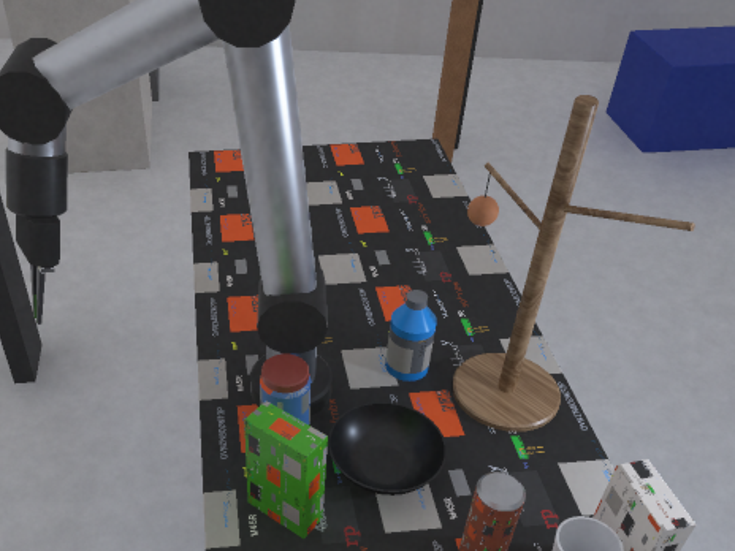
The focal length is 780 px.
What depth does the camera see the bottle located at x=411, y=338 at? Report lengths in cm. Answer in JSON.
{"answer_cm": 112.6}
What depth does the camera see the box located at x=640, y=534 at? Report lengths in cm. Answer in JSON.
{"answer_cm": 82.9}
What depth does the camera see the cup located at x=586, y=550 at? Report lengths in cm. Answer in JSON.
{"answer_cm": 90.0}
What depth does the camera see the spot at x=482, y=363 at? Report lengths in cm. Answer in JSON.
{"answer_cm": 120.0}
